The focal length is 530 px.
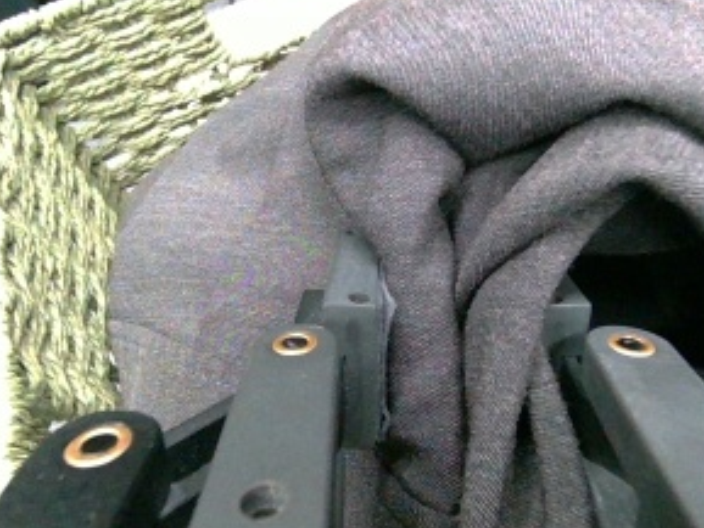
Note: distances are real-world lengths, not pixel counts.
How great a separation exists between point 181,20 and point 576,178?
0.205 meters

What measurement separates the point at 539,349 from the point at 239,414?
4.7 cm

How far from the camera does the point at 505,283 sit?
0.081m

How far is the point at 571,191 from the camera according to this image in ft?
0.246

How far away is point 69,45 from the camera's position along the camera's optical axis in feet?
0.716

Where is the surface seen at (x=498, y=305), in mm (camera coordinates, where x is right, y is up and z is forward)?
(23, -6, 81)

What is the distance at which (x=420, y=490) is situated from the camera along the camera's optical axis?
0.294 feet

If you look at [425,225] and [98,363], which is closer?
[425,225]

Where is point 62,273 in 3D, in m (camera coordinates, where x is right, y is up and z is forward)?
(-0.097, -0.003, 0.185)

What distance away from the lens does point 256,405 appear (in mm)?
63

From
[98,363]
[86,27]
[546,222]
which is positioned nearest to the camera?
[546,222]

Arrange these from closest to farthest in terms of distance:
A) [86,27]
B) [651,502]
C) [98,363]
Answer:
[651,502]
[98,363]
[86,27]

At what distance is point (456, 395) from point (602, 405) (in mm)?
26

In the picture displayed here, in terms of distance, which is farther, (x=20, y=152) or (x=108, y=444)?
(x=20, y=152)

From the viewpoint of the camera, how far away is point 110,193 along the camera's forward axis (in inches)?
10.41

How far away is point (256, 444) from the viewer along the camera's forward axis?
58 mm

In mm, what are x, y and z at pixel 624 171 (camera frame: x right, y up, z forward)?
(39, 13, 72)

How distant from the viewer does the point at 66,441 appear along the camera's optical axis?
0.203 feet

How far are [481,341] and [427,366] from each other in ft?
0.037

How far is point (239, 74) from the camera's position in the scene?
0.254 m

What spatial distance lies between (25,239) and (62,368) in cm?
4.3

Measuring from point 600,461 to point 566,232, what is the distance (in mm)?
33

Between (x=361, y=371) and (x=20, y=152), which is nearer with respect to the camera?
(x=361, y=371)
